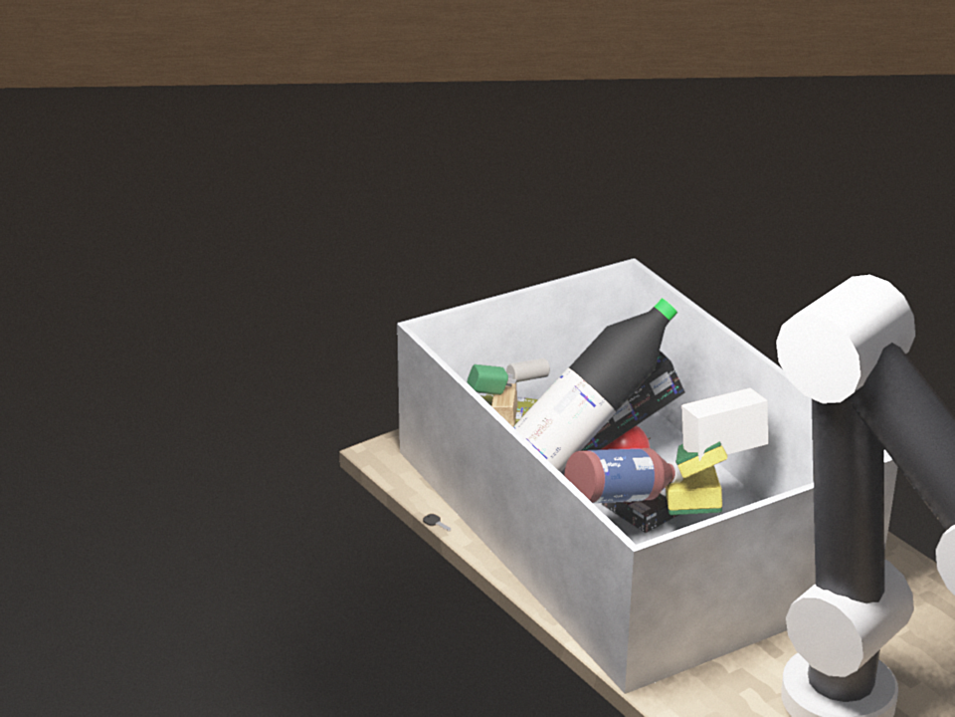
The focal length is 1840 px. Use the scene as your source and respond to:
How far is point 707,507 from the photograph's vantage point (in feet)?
8.137

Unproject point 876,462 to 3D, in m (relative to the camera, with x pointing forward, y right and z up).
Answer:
(2.052, 0.446, -0.116)

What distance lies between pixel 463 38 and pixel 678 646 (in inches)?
151.56

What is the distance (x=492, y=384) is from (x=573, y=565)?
35.6 centimetres

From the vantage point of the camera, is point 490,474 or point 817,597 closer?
point 817,597

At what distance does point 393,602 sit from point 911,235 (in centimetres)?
209.4

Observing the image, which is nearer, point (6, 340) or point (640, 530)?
point (640, 530)

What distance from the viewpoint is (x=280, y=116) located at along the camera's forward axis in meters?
5.682

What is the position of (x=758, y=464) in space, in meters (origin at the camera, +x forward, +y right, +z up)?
(2.584, 0.396, -0.149)

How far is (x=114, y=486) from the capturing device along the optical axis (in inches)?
157.23

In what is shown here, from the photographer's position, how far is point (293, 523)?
3884 mm

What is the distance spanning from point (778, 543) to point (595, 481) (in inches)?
10.15

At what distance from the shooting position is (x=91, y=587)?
12.126 feet

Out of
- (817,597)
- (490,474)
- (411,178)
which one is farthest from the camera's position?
(411,178)

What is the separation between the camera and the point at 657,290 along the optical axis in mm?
2706

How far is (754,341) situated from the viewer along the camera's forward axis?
453.9cm

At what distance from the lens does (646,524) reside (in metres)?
2.522
